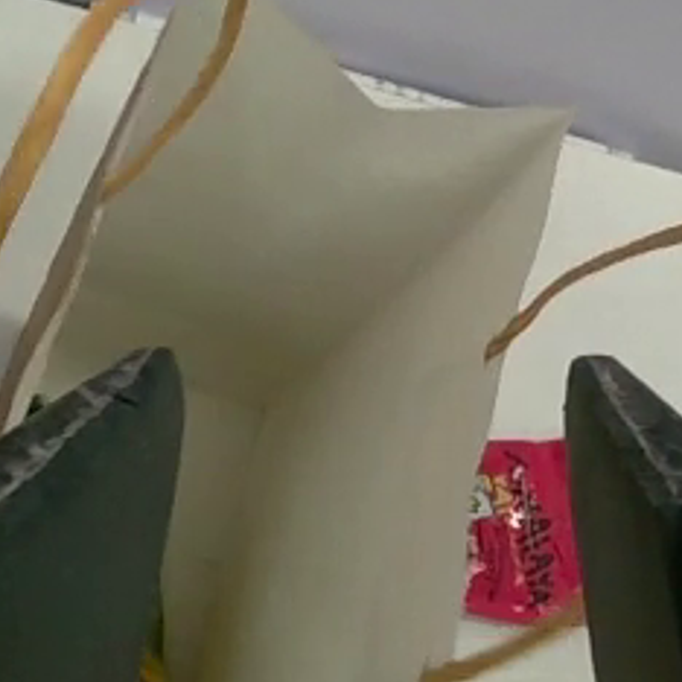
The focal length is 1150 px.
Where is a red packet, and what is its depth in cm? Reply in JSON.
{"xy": [526, 561], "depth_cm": 53.3}
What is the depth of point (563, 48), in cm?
58.8
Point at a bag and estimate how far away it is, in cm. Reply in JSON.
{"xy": [324, 246], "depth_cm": 35.8}
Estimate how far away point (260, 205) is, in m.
0.346
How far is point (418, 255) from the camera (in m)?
0.351
